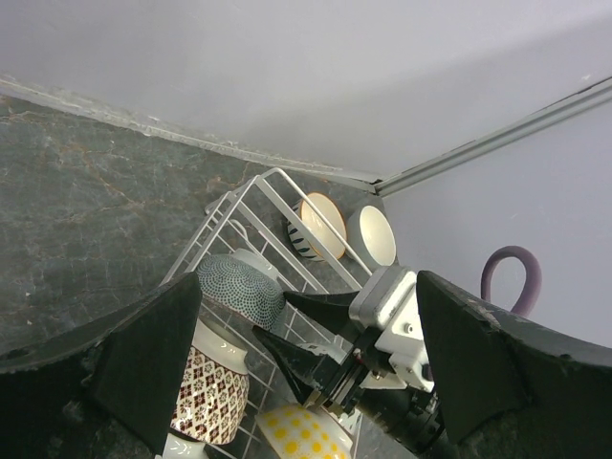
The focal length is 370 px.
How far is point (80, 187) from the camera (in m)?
0.377
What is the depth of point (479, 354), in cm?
9.1
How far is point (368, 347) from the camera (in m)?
0.200
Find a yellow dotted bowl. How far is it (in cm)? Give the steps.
Location: (298, 432)
Opposite edges: (263, 432), (345, 432)
Apparent span = 345 - 263 = 82 px
Actual span ≈ 8.0 cm
Distance = focal length * actual span / apparent span = 370 * 8.0 / 82 = 36.1 cm
